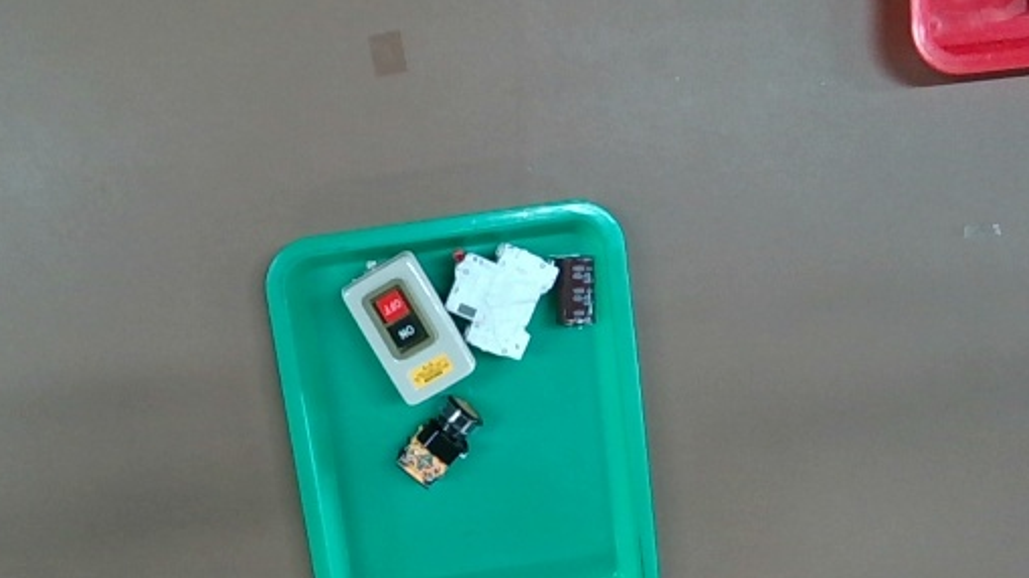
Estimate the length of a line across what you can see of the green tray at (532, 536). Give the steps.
Actual size: about 26.7 cm
Edge pixels: (293, 454), (642, 406)
Apparent size = sqrt((642 - 293)^2 + (454 - 406)^2) = 352 px
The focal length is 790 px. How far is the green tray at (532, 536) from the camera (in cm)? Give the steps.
Depth = focal length * actual size / apparent size = 790 * 26.7 / 352 = 59.9 cm
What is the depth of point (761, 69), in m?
0.578
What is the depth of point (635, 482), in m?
0.608
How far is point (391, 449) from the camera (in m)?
0.614
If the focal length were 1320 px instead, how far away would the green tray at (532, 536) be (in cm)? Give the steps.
Depth = focal length * actual size / apparent size = 1320 * 26.7 / 352 = 100.1 cm
